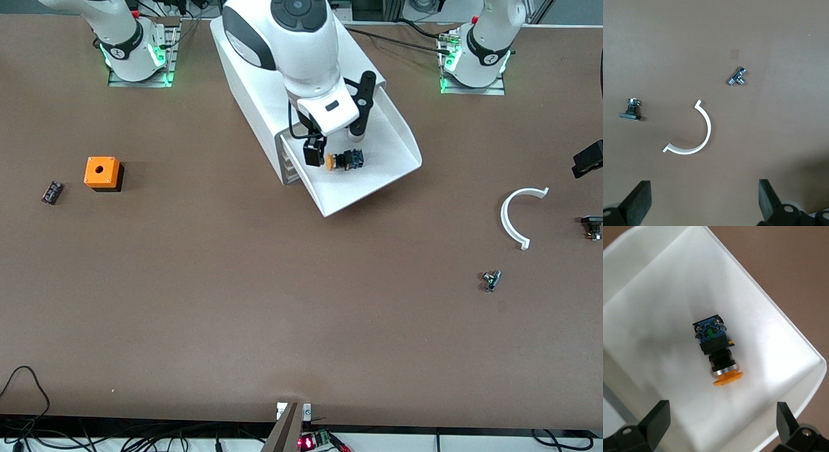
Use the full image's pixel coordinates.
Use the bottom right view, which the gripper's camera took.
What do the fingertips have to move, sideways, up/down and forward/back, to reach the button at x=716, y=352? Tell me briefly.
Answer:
1.3cm to the left, 3.9cm up and 5.6cm forward from the fingertips.
